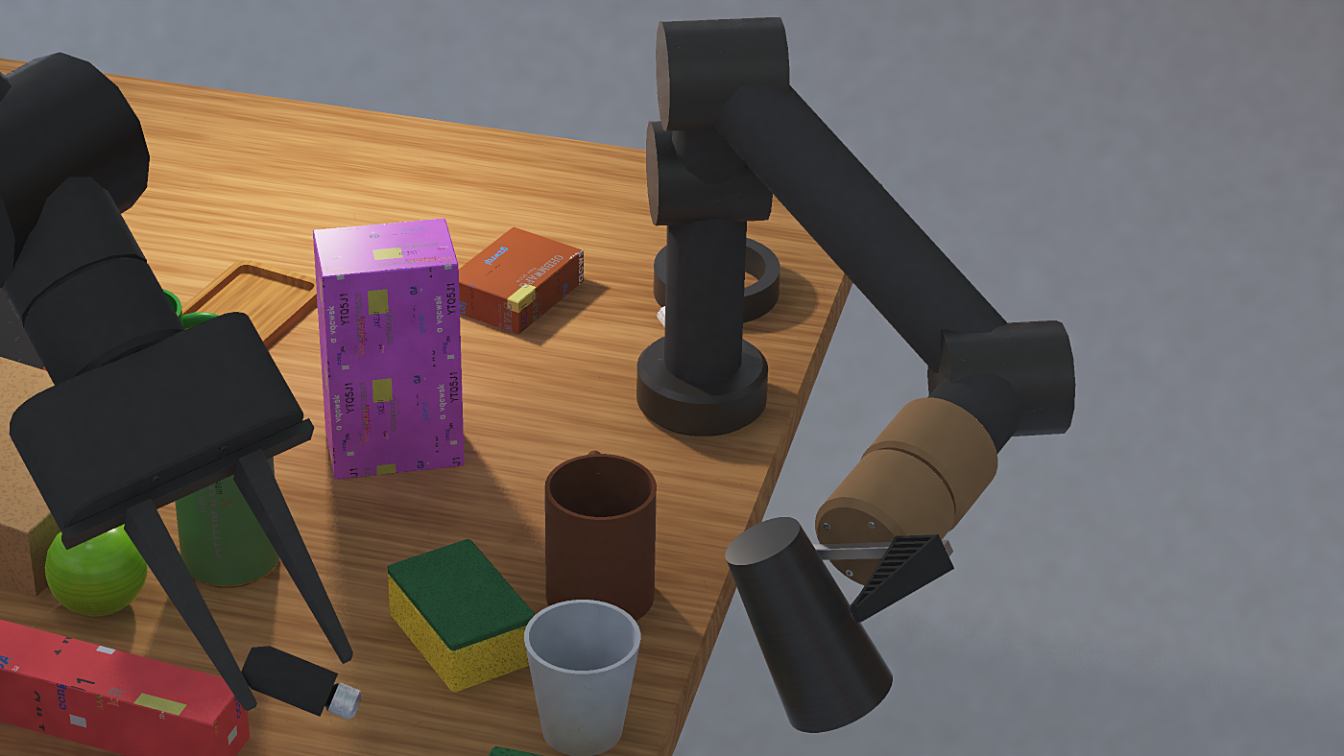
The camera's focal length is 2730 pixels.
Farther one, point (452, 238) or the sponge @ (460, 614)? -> point (452, 238)
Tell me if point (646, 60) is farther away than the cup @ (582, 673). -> yes
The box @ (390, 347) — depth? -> 186cm
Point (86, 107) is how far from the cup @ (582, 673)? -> 52cm
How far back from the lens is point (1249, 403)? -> 367cm
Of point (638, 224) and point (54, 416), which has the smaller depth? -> point (54, 416)
